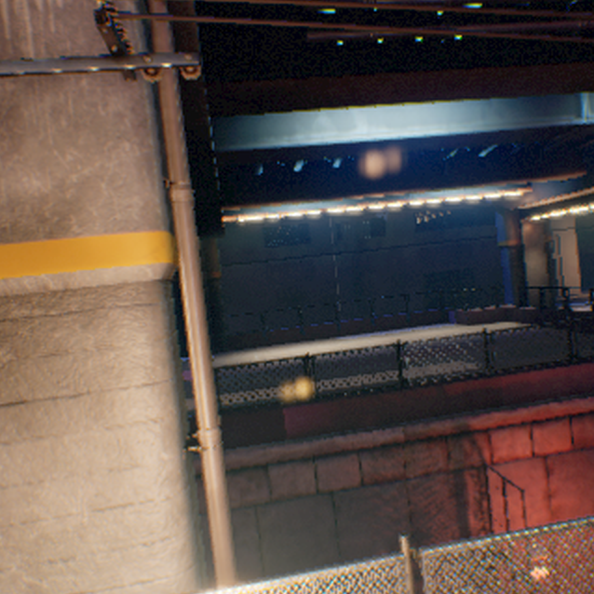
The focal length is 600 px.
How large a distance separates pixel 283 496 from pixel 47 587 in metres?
9.89

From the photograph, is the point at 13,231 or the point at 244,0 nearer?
the point at 244,0

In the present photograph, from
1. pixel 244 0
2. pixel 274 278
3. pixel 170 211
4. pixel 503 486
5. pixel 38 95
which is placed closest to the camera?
pixel 244 0

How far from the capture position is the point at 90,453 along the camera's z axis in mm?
6014

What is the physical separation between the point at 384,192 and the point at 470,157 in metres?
4.39

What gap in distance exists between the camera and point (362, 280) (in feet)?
169

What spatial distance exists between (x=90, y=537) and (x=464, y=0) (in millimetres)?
9890

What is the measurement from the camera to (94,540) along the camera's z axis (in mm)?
6042

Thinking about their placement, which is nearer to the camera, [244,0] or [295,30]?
[244,0]

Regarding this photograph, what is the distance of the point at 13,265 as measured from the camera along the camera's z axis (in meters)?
5.83

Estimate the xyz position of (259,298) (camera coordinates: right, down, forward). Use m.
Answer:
(-2.81, 0.13, 47.97)

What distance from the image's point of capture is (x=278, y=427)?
15533 mm

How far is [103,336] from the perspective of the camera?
6.00 meters

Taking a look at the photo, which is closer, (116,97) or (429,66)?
(116,97)

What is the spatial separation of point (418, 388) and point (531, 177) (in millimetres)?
16802

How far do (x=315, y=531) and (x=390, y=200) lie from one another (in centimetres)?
2133

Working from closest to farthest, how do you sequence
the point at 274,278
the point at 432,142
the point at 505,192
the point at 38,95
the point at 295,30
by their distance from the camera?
the point at 38,95, the point at 295,30, the point at 432,142, the point at 505,192, the point at 274,278

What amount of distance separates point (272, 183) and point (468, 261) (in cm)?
2839

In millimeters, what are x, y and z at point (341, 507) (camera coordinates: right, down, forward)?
(1223, 5499, 15585)

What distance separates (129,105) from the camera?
19.6 ft

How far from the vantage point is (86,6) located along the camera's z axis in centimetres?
584

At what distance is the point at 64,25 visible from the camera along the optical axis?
5816 mm

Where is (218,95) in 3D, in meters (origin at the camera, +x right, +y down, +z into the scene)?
(-1.36, -3.61, 10.77)
